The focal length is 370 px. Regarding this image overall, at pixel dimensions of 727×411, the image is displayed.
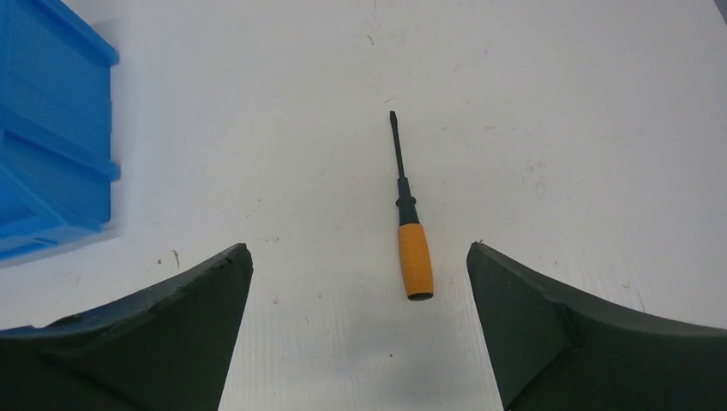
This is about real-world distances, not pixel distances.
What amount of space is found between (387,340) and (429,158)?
0.481 feet

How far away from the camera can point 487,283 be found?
0.414 feet

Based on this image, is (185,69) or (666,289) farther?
(185,69)

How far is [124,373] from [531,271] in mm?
102

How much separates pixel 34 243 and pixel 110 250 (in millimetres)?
52

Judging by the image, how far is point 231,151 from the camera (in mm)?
336

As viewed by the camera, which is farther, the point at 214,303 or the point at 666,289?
the point at 666,289

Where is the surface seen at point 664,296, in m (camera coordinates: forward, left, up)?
(0.251, -0.206, -0.060)

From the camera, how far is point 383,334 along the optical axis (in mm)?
272

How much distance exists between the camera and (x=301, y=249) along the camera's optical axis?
0.300 m

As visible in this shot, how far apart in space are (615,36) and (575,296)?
0.321 m

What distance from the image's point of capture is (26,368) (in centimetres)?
5.1

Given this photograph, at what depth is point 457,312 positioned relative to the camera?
268 mm

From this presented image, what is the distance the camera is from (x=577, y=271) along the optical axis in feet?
0.865

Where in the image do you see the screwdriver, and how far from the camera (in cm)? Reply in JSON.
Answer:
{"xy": [414, 259], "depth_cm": 26.5}

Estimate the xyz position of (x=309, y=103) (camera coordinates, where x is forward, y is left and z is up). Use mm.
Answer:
(338, 50, 97)

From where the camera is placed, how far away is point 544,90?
30.7 cm

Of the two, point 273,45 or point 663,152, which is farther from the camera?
point 273,45
